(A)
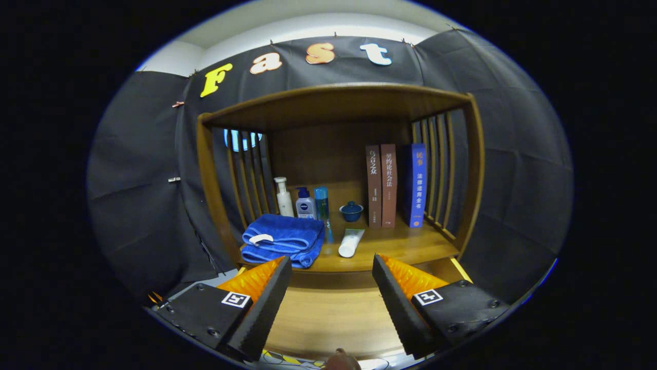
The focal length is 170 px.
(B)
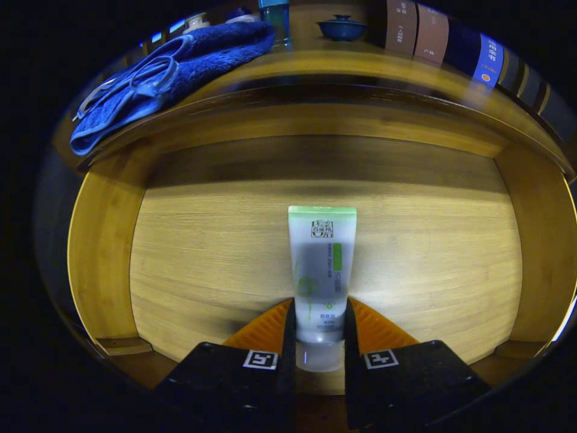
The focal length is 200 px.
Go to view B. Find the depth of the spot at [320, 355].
10.7 cm
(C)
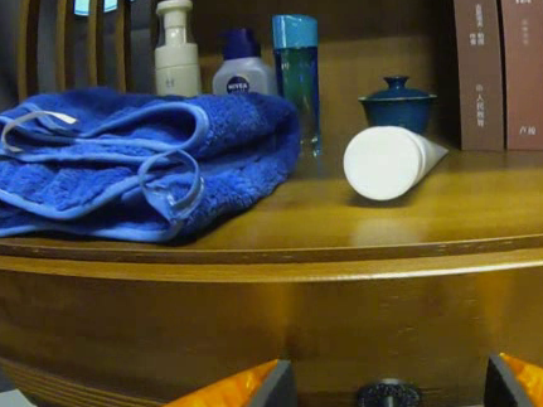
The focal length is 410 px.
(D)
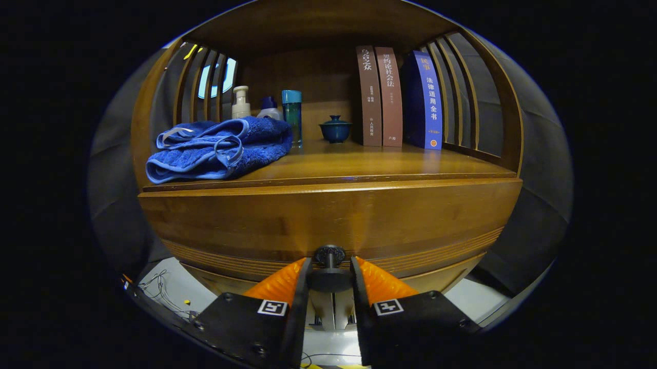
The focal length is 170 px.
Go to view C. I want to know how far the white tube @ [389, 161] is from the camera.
18.0 cm
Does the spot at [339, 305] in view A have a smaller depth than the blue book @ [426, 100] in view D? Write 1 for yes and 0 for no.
0
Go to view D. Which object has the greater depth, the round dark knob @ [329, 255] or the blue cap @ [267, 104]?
the blue cap
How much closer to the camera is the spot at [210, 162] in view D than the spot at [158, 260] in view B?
6.3 cm
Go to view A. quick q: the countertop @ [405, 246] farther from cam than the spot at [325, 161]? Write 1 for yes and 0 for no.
0
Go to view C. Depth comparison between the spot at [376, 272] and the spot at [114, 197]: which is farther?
the spot at [114, 197]
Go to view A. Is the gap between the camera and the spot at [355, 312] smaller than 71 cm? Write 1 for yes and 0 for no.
1
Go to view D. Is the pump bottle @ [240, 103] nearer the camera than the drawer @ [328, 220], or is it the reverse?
the drawer
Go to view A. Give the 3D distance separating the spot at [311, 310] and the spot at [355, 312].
10.6 cm
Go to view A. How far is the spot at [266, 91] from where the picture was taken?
84.7 cm
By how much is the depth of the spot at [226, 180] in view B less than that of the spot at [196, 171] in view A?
71.3 cm
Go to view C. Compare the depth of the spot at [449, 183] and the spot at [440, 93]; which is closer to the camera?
the spot at [449, 183]
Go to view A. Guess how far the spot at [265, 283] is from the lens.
9.0 cm
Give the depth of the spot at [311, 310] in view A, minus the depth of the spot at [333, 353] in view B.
19.9 cm
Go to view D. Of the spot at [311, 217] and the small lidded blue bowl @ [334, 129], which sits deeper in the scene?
the small lidded blue bowl @ [334, 129]
